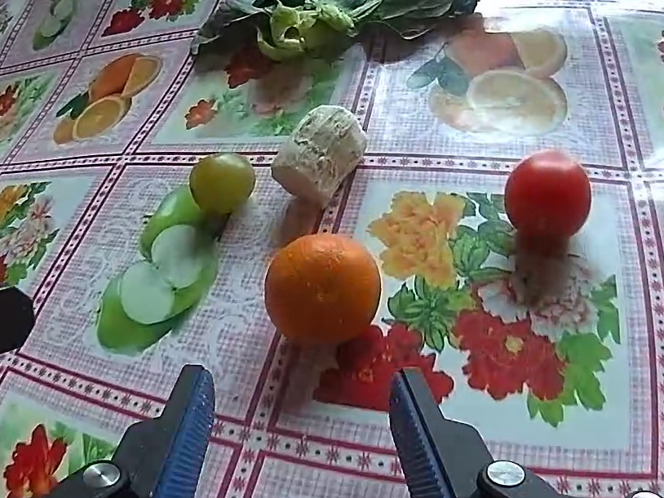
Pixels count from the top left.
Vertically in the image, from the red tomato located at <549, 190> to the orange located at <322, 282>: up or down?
down
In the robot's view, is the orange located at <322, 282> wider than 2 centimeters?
yes
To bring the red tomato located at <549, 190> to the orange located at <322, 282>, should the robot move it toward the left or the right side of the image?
left
